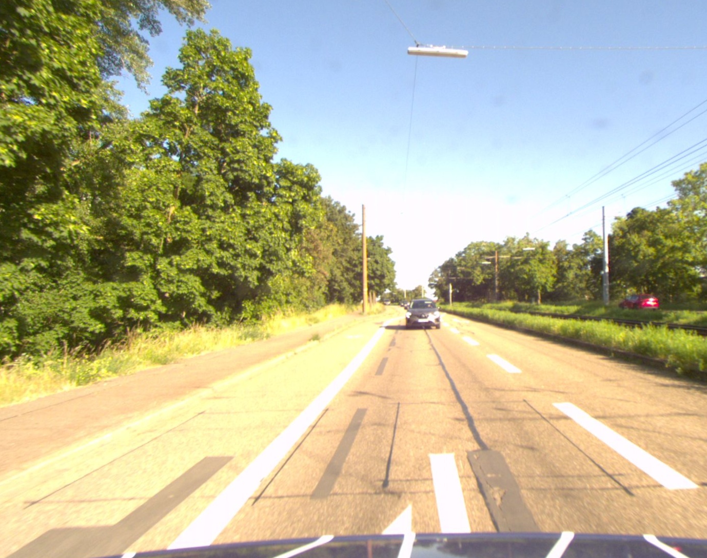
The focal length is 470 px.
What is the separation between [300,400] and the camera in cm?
810

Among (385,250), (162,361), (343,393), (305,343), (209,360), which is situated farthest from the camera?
(385,250)

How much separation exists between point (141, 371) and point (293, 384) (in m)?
4.18

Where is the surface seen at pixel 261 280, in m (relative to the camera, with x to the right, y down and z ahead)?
(-3.90, 0.09, 20.37)

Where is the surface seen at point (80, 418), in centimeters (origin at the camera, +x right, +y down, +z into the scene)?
(-403, 208, 737)

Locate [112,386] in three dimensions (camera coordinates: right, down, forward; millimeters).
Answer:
(-4890, 2215, 10089)

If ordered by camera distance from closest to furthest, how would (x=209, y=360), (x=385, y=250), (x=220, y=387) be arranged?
(x=220, y=387), (x=209, y=360), (x=385, y=250)

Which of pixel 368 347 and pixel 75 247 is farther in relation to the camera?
pixel 368 347

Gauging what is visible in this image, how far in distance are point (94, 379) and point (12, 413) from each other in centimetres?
186

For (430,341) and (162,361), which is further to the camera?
(430,341)

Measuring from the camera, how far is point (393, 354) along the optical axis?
552 inches

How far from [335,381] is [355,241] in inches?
1798

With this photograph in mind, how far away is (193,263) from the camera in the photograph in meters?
17.2

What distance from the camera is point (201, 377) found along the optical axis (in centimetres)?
1075

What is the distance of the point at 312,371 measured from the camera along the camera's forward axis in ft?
37.2

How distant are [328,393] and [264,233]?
11844 millimetres

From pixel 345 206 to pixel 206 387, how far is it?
45.7 meters

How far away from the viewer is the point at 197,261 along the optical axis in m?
17.3

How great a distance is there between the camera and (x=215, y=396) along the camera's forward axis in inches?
345

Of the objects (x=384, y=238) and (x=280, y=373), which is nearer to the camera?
(x=280, y=373)

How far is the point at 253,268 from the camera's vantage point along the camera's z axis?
18780 millimetres

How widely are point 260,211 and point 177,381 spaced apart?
9916mm

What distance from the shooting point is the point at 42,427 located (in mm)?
6940
